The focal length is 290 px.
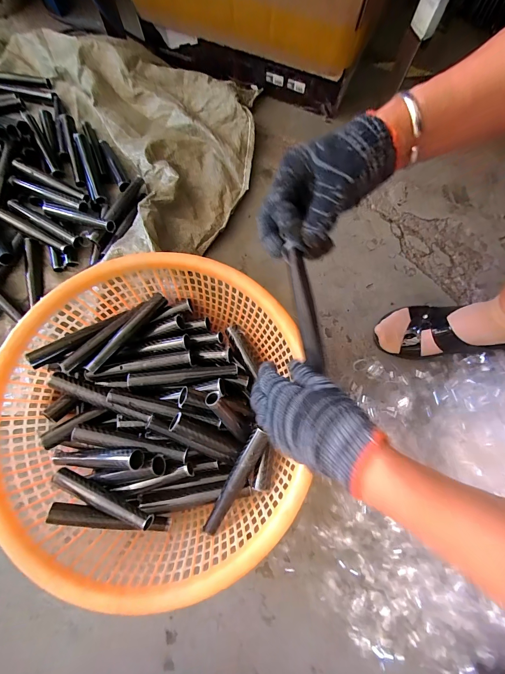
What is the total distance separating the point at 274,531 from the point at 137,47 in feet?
2.739

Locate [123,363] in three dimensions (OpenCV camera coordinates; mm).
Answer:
(-181, 37, 409)

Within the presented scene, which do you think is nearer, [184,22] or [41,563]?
[41,563]

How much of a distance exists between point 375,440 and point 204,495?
10.57 inches

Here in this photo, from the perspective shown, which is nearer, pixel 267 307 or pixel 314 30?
pixel 267 307

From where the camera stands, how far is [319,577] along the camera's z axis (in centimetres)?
40.8

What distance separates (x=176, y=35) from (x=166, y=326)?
1.934 ft

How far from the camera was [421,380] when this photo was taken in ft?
1.514

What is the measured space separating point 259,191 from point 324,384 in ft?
1.490

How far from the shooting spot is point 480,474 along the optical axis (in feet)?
1.129

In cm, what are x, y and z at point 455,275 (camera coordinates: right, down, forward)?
(37.4, -11.4, 53.7)

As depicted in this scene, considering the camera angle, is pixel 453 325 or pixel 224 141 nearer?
pixel 453 325

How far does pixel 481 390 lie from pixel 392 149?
0.324m

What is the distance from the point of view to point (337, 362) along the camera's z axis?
19.40 inches

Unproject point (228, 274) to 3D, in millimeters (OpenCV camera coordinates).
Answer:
(-33, -84, 395)

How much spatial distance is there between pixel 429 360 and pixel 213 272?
385 mm

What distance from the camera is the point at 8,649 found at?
37.9 cm

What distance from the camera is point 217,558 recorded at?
1.089 feet

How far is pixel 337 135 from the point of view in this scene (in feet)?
0.818

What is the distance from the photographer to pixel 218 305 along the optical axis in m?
0.461

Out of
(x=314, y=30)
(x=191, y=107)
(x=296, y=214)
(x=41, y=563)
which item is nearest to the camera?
(x=296, y=214)

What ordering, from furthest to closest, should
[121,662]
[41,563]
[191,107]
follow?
1. [191,107]
2. [121,662]
3. [41,563]

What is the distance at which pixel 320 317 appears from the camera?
0.514m
